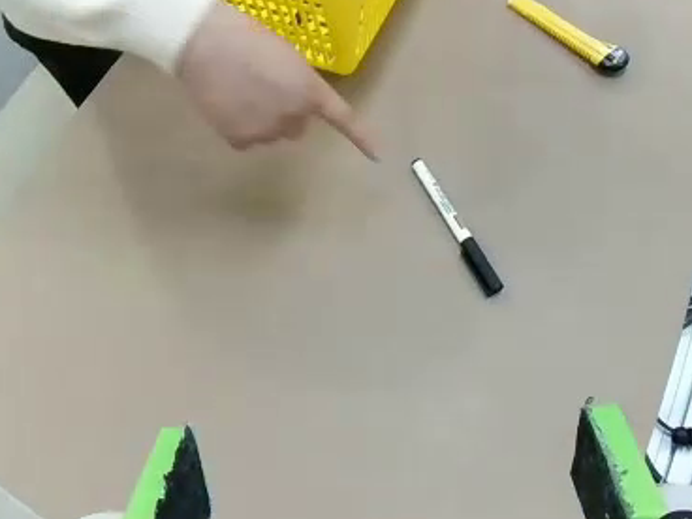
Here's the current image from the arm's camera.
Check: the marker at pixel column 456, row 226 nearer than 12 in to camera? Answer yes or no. No.
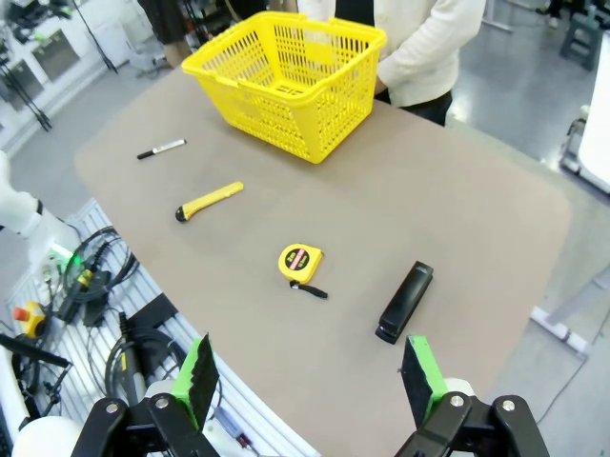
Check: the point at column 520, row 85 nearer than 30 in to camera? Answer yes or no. No.
